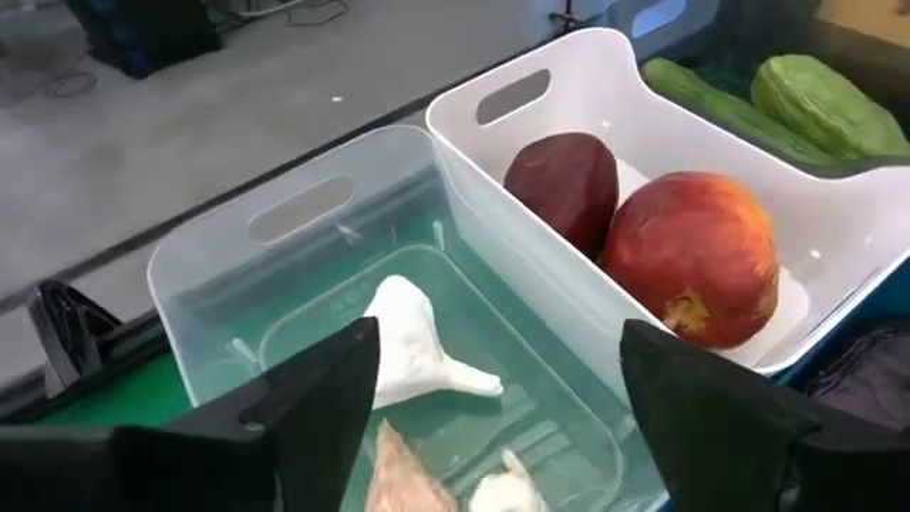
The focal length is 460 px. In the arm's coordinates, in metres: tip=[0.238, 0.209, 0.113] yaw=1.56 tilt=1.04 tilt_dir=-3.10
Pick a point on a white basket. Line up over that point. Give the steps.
White basket: pixel (842, 226)
Going straight down, the gripper lands at: (508, 473)
Error right in the image ≈ 0.155 m
Error up in the image ≈ 0.085 m
Image right, in the arm's axes = (cos(yaw), sin(yaw)) = (cos(1.56), sin(1.56)) = (0.011, 1.000)
Image up, in the arm's axes = (-sin(yaw), cos(yaw)) = (-1.000, 0.011)
Move = error right × image right + error up × image up = 0.155 × (0.011, 1.000) + 0.085 × (-1.000, 0.011) = (-0.083, 0.156) m
New position = tip + move = (0.238, 0.209) + (-0.083, 0.156) = (0.155, 0.365) m
Distance to move = √((-0.083)² + 0.156²) = 0.177 m
Lined up before the move (within 0.02 m)? 0.177 ≥ 0.02, so no
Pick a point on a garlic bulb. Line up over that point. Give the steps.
Garlic bulb: pixel (418, 370)
Going straight down, the gripper lands at: (508, 473)
Error right in the image ≈ -0.035 m
Error up in the image ≈ 0.035 m
Image right, in the arm's axes = (cos(yaw), sin(yaw)) = (cos(1.56), sin(1.56)) = (0.011, 1.000)
Image up, in the arm's axes = (-sin(yaw), cos(yaw)) = (-1.000, 0.011)
Move = error right × image right + error up × image up = -0.035 × (0.011, 1.000) + 0.035 × (-1.000, 0.011) = (-0.035, -0.035) m
New position = tip + move = (0.238, 0.209) + (-0.035, -0.035) = (0.203, 0.174) m
Distance to move = √((-0.035)² + (-0.035)²) = 0.049 m
Lined up before the move (within 0.02 m)? 0.049 ≥ 0.02, so no
